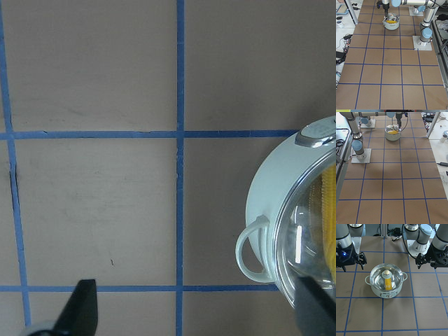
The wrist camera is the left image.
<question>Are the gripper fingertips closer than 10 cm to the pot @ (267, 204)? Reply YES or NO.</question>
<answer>NO</answer>
